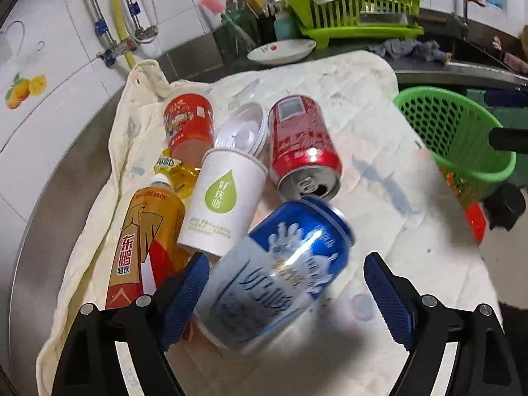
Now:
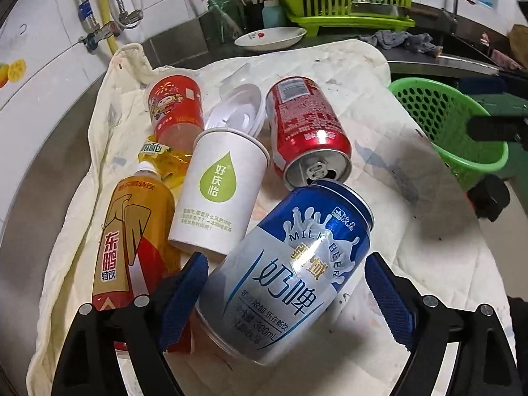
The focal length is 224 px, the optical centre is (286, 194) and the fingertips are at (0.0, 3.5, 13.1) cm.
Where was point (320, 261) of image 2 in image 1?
[298, 273]
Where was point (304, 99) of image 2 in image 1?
[298, 118]
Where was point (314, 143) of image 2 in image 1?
[304, 160]
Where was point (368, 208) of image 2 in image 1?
[348, 226]
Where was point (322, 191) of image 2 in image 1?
[306, 207]
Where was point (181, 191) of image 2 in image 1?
[189, 202]
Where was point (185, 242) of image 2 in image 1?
[191, 245]
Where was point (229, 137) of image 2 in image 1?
[231, 156]
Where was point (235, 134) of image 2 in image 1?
[237, 153]
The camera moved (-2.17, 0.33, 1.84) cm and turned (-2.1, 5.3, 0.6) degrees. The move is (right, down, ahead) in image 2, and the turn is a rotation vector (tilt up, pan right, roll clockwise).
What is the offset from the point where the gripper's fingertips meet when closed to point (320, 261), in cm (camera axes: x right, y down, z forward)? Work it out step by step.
Same point in image 1: (298, 273)
Lens distortion: small
Corrected for the turn = (298, 273) rotated by (2.1, -5.3, -0.6) degrees = (278, 264)
Parallax in x = 278 − 320 = -42 px
Pixels from centre = 278 − 286 = -8 px
Depth = (focal length × move right − pixels from centre × move ahead) ÷ parallax = (224 × (-2.17) − (-8) × 1.84) ÷ (-42) = (-486.08 − (-14.72)) ÷ (-42) = -471.36 ÷ (-42) = 11.2 cm
Right of the camera ≈ 1.8 cm
Down from the camera ≈ 3.5 cm
From the fingertips = (right, down, depth) − fingertips = (1.8, 3.5, 11.2) − (0.0, 3.5, 13.1) = (1.8, 0.0, -1.9) cm
Would closing now pinch that exact spot? yes
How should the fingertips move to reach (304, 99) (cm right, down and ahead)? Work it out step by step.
Same point in image 1: (298, 118)
Lens distortion: small
Corrected for the turn = (298, 118) rotated by (2.1, -5.3, -0.6) degrees = (276, 109)
Parallax in x = 276 − 304 = -28 px
Pixels from centre = 276 − 286 = -10 px
Depth = (focal length × move right − pixels from centre × move ahead) ÷ parallax = (224 × (-2.17) − (-10) × 1.84) ÷ (-28) = (-486.08 − (-18.4)) ÷ (-28) = -467.68 ÷ (-28) = 16.7 cm
Right of the camera ≈ 1.4 cm
Down from the camera ≈ -7.6 cm
From the fingertips = (right, down, depth) − fingertips = (1.4, -7.6, 16.7) − (0.0, 3.5, 13.1) = (1.4, -11.1, 3.6) cm
Would closing now pinch that exact spot? no
